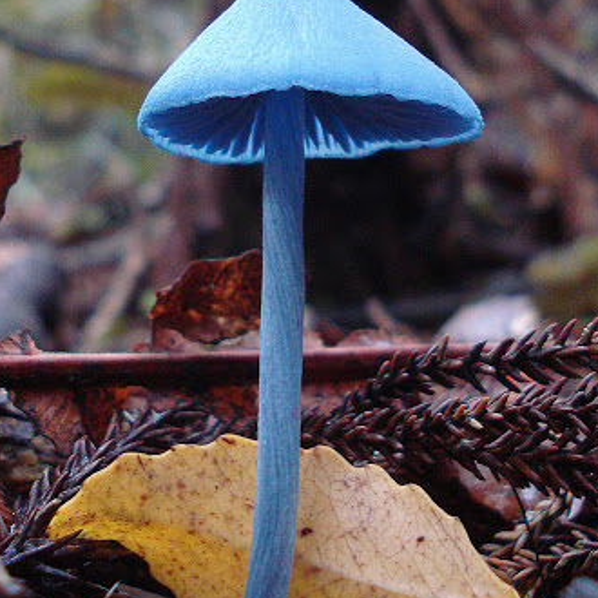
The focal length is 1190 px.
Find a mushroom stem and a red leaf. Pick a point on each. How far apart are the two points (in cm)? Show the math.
Mushroom stem: at (279, 388), depth: about 9.7 cm
Red leaf: at (211, 299), depth: about 12.3 cm
Offset in the image plane: about 1.0 cm
Depth offset = 12.3 - 9.7 = 2.6 cm
Straight-line distance = sqrt(offset in the image plane^2 + depth offset^2) = sqrt(1.0^2 + 2.6^2) = 2.8 cm
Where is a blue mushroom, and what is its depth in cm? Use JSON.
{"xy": [281, 122], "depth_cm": 10.3}
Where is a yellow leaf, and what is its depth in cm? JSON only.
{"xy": [343, 559], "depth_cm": 9.8}
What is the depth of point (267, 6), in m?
0.10
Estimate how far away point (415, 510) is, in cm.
9.8
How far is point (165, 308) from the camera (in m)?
0.12
